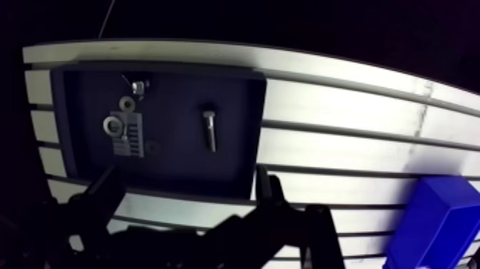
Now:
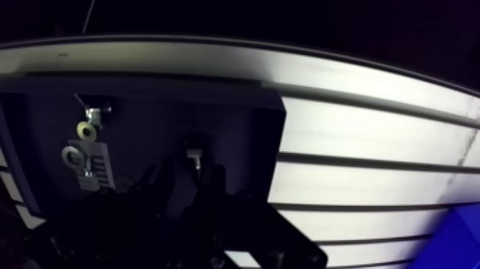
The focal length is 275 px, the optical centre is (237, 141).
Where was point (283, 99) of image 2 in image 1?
[268, 79]
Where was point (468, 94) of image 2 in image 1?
[411, 75]
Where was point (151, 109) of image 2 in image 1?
[178, 86]
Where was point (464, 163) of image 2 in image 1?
[421, 134]
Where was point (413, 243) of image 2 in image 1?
[390, 213]
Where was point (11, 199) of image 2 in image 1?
[45, 173]
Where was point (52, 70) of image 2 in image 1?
[104, 59]
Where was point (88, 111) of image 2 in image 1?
[134, 83]
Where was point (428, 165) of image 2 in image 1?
[390, 136]
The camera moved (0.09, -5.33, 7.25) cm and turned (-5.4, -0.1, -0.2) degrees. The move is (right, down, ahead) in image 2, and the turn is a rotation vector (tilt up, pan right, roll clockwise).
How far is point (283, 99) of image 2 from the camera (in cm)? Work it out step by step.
Match in image 1: (268, 79)
Lens distortion: small
Corrected for the turn = (268, 79) rotated by (5.4, 0.1, 0.2) degrees = (270, 51)
Shift in y = 51 - 99 = -48 px
Pixels from centre = 51 - 141 = -90 px
Depth = (focal length * move down - pixels from centre * move ahead) / shift = (275 * (-5.33) - (-90) * 7.25) / (-48) = (-1465.75 - (-652.5)) / (-48) = -813.25 / (-48) = 16.9 cm
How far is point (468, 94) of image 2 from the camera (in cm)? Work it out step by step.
Match in image 1: (411, 75)
Lens distortion: too large to triangulate
Depth by eye ~ 16.2 cm
